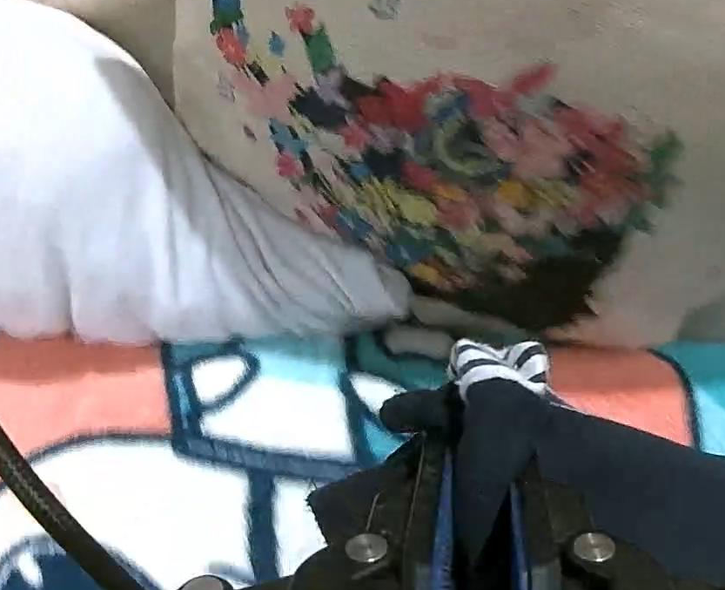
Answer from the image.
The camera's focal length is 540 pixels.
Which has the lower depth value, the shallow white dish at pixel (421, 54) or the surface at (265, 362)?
I don't see the shallow white dish anywhere in the frame.
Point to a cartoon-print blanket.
(76, 483)
